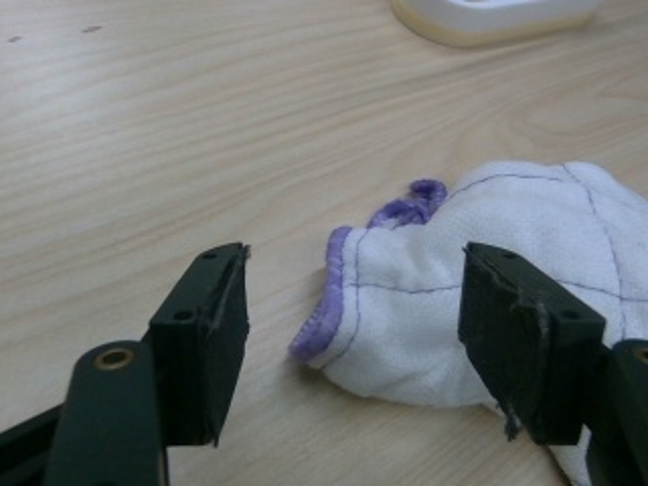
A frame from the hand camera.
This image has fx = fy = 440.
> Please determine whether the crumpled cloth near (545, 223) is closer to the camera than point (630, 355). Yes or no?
no
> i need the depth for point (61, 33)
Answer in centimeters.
20.1 centimeters
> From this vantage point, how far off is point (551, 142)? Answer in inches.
9.1 inches
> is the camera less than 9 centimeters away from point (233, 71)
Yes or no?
no
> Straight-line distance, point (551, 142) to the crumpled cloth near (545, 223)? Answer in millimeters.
137 millimeters
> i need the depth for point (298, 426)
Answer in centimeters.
12.9 centimeters
